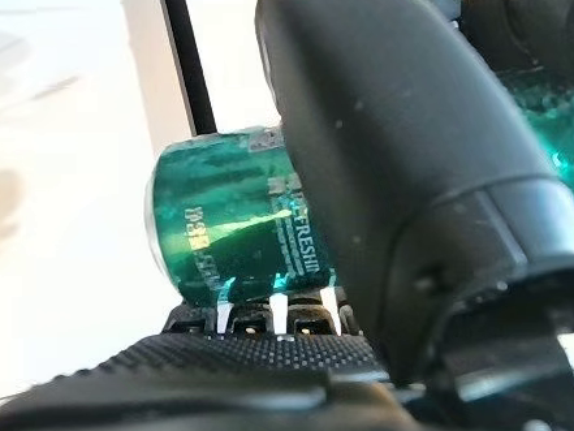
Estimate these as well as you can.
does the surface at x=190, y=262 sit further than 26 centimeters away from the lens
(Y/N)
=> N.
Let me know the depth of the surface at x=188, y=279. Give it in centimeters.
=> 11.6 centimeters.
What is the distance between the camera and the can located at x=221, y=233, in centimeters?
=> 11.3 centimeters.
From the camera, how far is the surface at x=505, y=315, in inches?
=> 2.2 inches.
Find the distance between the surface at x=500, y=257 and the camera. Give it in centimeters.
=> 4.6 centimeters.
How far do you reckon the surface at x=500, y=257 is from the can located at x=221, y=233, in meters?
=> 0.079 meters.
